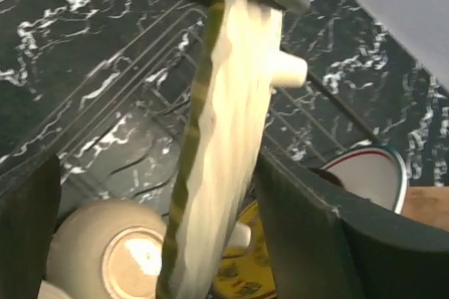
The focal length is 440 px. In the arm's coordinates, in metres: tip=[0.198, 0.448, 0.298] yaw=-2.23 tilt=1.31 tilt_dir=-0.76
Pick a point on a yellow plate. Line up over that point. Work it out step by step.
Yellow plate: at (243, 282)
Going straight down, the gripper lands at: (158, 156)
Gap right in the image ≈ 0.153 m
Gap up in the image ≈ -0.036 m
Image right, in the arm's axes = (cos(yaw), sin(yaw)) = (cos(-2.23), sin(-2.23)) = (-0.612, -0.790)
Image up, in the arm's axes = (-sin(yaw), cos(yaw)) = (0.790, -0.612)
Move = gap right × image right + gap up × image up = 0.153 × (-0.612, -0.790) + (-0.036) × (0.790, -0.612) = (-0.122, -0.099) m
New position = tip + move = (0.198, 0.448) + (-0.122, -0.099) = (0.076, 0.349) m
Length of the move = √((-0.122)² + (-0.099)²) = 0.157 m
Lined up to begin with (within 0.02 m)? 0.157 ≥ 0.02, so no
